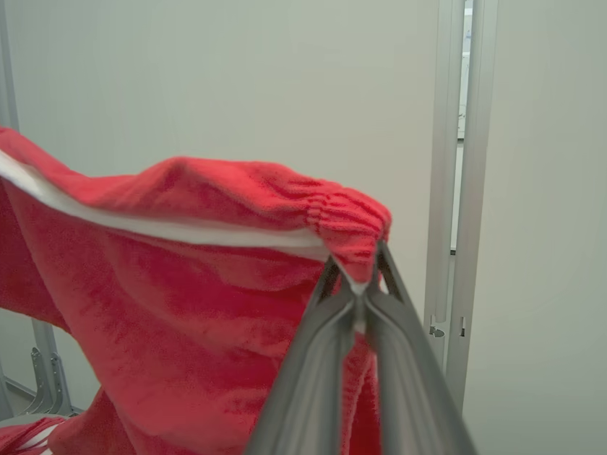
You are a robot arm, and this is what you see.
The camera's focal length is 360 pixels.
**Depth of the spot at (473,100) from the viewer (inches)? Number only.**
19.1

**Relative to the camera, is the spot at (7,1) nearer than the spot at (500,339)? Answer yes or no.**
no

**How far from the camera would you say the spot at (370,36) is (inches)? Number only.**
20.5

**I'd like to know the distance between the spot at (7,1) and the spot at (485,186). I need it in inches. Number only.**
39.5

